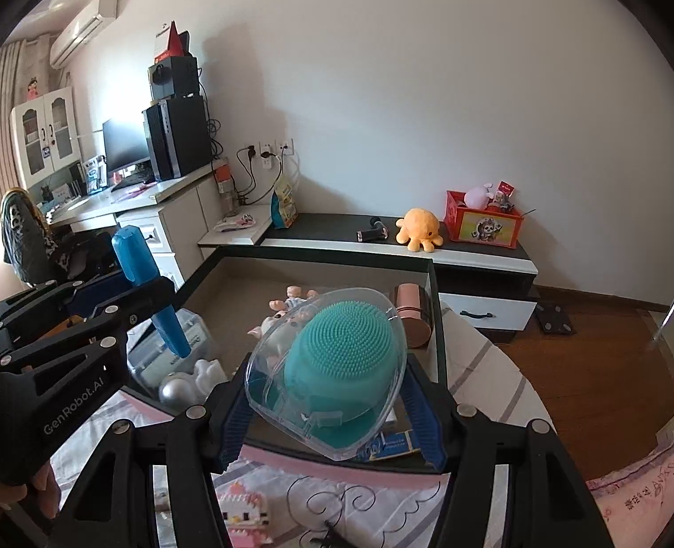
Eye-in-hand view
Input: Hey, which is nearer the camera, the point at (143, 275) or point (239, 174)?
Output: point at (143, 275)
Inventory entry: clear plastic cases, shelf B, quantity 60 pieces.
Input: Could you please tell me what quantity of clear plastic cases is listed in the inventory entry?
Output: The inventory entry lists 60 pieces.
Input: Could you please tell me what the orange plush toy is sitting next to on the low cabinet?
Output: The orange plush toy is sitting next to a red box with a pink toy on top.
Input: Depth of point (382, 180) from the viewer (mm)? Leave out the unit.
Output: 1206
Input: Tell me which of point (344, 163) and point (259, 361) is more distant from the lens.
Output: point (344, 163)
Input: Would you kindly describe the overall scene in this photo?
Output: A black gripper is in the foreground, holding a clear plastic case above an open box of assorted items on a table. Behind it is a room with pale walls, a desk with a monitor, a low cabinet and a wooden floor.
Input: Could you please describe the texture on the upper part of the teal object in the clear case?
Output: Many small raised bumps or bristles
